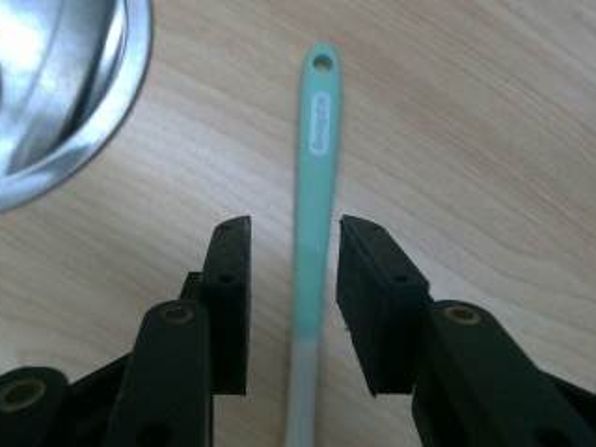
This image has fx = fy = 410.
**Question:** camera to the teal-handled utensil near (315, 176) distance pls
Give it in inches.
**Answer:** 5.9 in.

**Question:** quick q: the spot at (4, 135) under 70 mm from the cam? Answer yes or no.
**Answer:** No.

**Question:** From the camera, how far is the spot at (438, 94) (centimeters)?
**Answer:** 16.3 cm.

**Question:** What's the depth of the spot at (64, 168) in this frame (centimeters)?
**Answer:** 14.4 cm.

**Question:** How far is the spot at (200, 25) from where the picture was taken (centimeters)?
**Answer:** 15.7 cm.

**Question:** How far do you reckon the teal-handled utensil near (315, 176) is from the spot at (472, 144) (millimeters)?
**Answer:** 62 mm.

